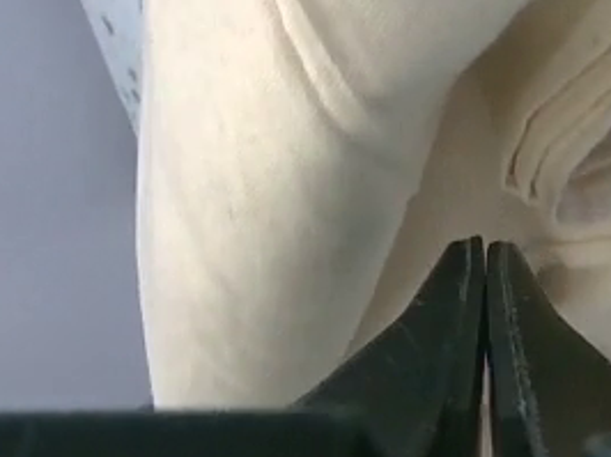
Pixel (76, 120) is at a depth of 78.9 centimetres.
Between pixel (14, 19) and pixel (368, 221), the one lying at greater depth is pixel (14, 19).
The 3D distance between pixel (106, 357) and pixel (14, 19) comes to 31.6 centimetres.
The depth of pixel (357, 267) is 15.5 centimetres.
The distance from pixel (47, 189) to pixel (368, 221) is 68.9 centimetres.
The estimated depth of pixel (127, 373) from the camera is 89.9 centimetres.
The estimated depth of pixel (106, 357) from the camera is 88.5 centimetres.
